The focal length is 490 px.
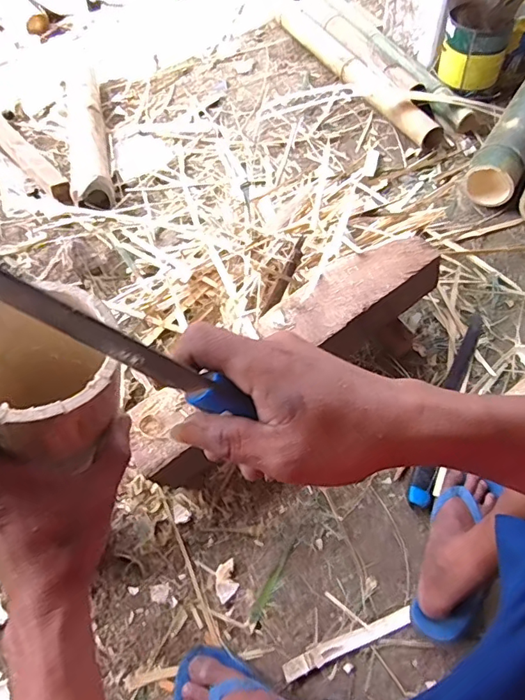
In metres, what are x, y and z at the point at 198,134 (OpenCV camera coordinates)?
(-0.173, -0.598, 1.337)

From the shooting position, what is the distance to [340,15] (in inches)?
60.20

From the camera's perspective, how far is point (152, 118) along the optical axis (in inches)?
56.00

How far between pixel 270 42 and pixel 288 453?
1747mm

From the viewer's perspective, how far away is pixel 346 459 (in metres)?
0.242

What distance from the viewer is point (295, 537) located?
2.606ft

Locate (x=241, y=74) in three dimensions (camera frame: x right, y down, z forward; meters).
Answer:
(-0.063, -0.860, 1.484)

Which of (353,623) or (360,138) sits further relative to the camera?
(360,138)

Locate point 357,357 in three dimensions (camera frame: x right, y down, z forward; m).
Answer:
(0.180, 0.012, 0.907)

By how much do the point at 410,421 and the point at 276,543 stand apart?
615 mm

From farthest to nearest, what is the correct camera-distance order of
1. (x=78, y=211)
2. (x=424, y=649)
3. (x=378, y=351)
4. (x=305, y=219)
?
(x=78, y=211) > (x=305, y=219) > (x=378, y=351) > (x=424, y=649)

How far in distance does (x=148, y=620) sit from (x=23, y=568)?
0.530 metres

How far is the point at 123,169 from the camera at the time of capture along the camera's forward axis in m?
1.261

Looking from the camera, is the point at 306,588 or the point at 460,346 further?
the point at 460,346

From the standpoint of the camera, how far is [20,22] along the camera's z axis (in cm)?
183.6

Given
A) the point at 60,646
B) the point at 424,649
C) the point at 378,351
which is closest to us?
the point at 60,646

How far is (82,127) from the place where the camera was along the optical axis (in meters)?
1.311

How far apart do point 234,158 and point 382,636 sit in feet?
3.441

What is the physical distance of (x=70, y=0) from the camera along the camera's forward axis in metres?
1.914

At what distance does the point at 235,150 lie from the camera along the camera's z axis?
126.4cm

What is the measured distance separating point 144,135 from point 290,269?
0.726 metres

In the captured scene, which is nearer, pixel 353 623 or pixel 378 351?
pixel 353 623

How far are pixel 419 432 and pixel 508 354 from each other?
74.8cm
